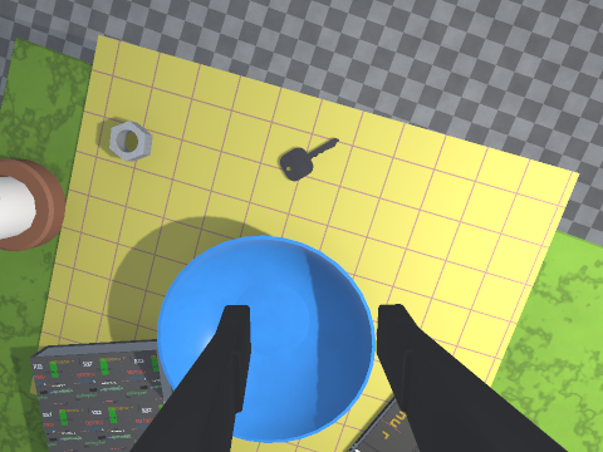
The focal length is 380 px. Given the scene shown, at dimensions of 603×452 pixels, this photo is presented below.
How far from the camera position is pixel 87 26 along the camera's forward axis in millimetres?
935

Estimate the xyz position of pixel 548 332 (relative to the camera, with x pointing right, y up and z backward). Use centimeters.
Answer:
(23.9, -10.3, -38.1)

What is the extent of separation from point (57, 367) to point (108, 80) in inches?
11.21

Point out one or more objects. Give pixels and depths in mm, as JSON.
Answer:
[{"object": "key", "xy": [302, 161], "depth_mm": 357}, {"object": "book", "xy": [98, 393], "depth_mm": 374}, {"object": "bowl", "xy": [288, 330], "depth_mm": 381}, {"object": "nut", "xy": [121, 141], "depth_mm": 354}]

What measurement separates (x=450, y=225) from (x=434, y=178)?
4.7 centimetres

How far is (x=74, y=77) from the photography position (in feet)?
1.168

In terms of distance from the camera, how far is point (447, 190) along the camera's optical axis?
0.360m

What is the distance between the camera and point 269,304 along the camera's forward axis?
378mm

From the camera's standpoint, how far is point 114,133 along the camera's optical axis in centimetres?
34.4

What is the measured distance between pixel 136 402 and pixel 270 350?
0.468ft

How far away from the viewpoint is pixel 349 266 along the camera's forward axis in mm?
374

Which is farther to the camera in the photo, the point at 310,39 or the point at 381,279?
the point at 310,39

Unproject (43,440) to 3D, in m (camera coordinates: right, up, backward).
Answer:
(-0.288, -0.240, -0.416)

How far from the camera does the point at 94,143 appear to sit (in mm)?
363

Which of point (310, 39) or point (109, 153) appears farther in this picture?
point (310, 39)

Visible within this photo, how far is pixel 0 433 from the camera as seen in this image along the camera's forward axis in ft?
1.366

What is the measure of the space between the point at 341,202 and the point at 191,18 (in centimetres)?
80.3
